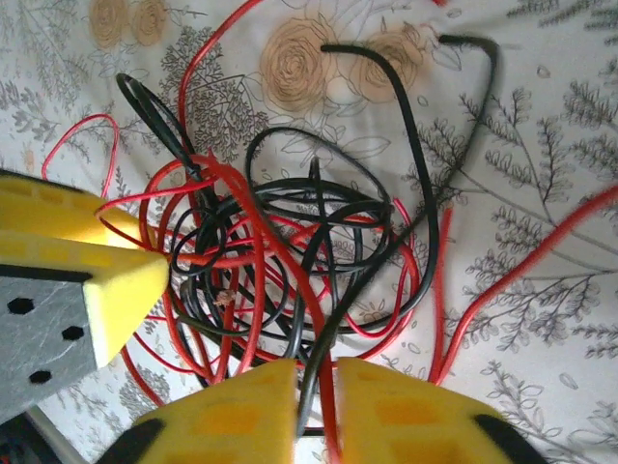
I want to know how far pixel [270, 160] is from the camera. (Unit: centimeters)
17.3
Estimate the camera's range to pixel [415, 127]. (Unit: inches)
5.4
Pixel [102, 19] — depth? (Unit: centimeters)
23.0
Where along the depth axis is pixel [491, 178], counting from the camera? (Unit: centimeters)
12.7
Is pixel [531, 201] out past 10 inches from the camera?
no
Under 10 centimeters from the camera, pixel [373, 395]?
yes
